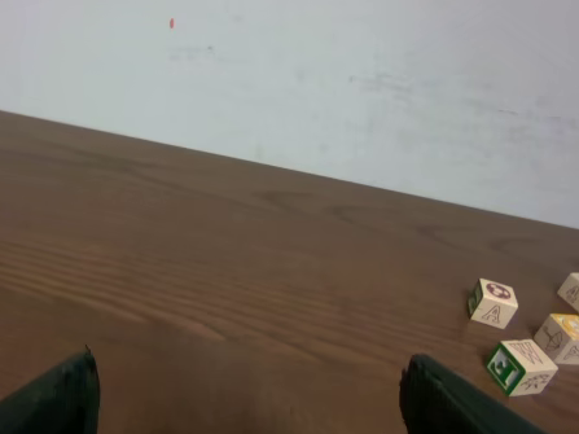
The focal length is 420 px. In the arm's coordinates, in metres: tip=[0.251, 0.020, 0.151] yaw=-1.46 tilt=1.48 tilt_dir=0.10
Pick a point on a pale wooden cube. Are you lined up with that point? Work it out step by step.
Pale wooden cube: pixel (566, 337)
Where the gripper would land if it went straight down: below the image
Offset right in the image ≈ 0.288 m
Offset up in the image ≈ 0.184 m
Image right, in the arm's axes = (cos(yaw), sin(yaw)) = (cos(-1.46), sin(-1.46)) = (0.111, -0.994)
Image up, in the arm's axes = (-sin(yaw), cos(yaw)) = (0.994, 0.111)
Move = offset right × image right + offset up × image up = 0.288 × (0.111, -0.994) + 0.184 × (0.994, 0.111) = (0.215, -0.266) m
Target = tip + move = (0.251, 0.020) + (0.215, -0.266) = (0.466, -0.246) m
Length of the move = √(0.215² + (-0.266)²) = 0.342 m
Lined up (within 0.02 m)? 0.342 ≥ 0.02, so no
